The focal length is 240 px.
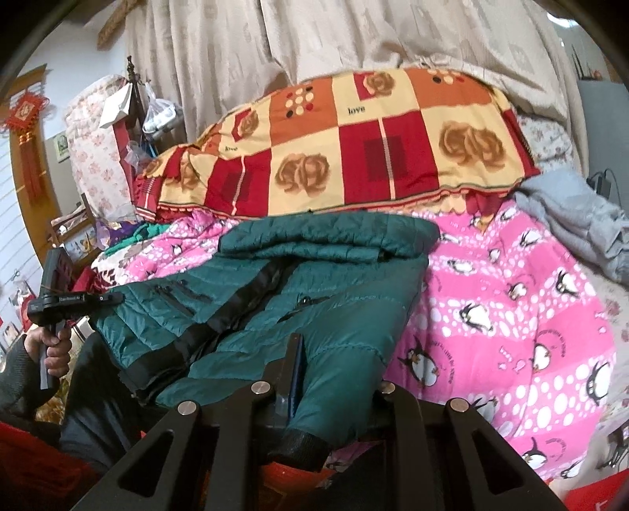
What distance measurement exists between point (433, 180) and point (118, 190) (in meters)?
1.83

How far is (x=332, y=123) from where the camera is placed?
2.184 ft

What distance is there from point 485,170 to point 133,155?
1.53 metres

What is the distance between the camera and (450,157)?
52.6 cm

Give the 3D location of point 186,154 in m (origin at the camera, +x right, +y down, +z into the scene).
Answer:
(-0.550, -0.527, 0.821)

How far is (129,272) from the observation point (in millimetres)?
611

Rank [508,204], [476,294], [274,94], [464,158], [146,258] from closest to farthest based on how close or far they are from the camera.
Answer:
[476,294], [508,204], [464,158], [146,258], [274,94]

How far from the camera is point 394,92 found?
1.834ft

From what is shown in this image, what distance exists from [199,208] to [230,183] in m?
0.15

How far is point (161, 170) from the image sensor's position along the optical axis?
2.478ft

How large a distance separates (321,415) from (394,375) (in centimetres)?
22.2

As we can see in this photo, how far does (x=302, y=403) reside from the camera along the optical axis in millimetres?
72

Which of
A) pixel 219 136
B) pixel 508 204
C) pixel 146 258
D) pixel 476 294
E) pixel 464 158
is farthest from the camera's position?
pixel 219 136

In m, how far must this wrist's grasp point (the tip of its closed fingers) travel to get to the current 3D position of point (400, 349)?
0.18

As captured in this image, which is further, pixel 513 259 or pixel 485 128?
pixel 485 128

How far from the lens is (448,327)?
27.4 centimetres

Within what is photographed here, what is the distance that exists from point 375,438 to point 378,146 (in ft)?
2.36

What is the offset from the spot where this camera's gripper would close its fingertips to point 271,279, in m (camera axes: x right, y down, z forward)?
(-0.073, -0.037, 0.251)

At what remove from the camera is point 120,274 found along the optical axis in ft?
1.97

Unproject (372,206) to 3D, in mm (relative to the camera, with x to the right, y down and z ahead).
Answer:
(154, -203, 644)

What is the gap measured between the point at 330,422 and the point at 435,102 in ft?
2.61

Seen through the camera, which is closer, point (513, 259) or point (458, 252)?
point (513, 259)

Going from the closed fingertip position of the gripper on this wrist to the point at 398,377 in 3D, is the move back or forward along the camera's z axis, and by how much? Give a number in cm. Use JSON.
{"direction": "forward", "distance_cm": 12.4}

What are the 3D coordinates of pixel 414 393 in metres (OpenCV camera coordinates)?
(0.109, 0.129, 0.237)

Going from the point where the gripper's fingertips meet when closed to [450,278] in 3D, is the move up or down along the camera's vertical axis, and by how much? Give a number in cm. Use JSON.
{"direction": "up", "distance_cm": 3.8}

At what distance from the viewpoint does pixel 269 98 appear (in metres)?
0.76
